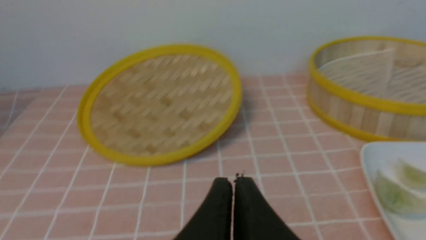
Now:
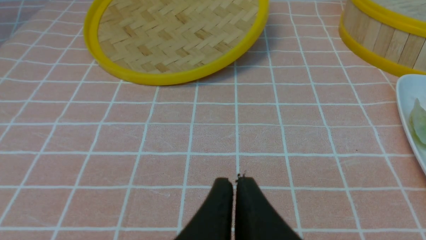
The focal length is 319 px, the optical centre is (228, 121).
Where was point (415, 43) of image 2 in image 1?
[372, 114]
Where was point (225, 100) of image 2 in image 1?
[211, 176]
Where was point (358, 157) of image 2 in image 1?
[334, 222]
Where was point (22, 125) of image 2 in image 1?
[24, 216]
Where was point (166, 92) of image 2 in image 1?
[157, 172]
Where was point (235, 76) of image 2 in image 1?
[219, 150]
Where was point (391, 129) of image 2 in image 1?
[361, 194]
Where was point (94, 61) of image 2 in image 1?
[88, 147]
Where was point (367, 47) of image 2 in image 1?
[332, 116]
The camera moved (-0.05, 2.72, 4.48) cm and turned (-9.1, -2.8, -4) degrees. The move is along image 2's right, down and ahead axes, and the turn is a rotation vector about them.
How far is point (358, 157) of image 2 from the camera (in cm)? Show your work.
Same point in image 1: (334, 222)
Lens distortion: small
Without the rotation = (334, 222) rotated by (9.1, 2.8, 4) degrees = (342, 177)
Shift in y = 177 - 157 = 20 px
Pixels from centre = 177 - 121 = 56 px
Depth = (focal length * move down - pixels from centre * move ahead) / shift = (319 * 2.72 - 56 * 4.48) / 20 = (867.68 - 250.88) / 20 = 616.8 / 20 = 30.8 cm
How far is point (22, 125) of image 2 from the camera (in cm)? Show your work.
Same point in image 1: (24, 216)
Lens distortion: small
Without the rotation = (24, 216) rotated by (9.1, 2.8, 4) degrees = (47, 148)
Shift in x = 47 - 22 = 25 px
Pixels from centre = 47 - 228 = -181 px
Depth = (focal length * move right - pixels from centre * move ahead) / shift = (319 * (-0.05) - (-181) * 4.48) / 25 = (-15.95 - (-810.88)) / 25 = 794.93 / 25 = 31.8 cm
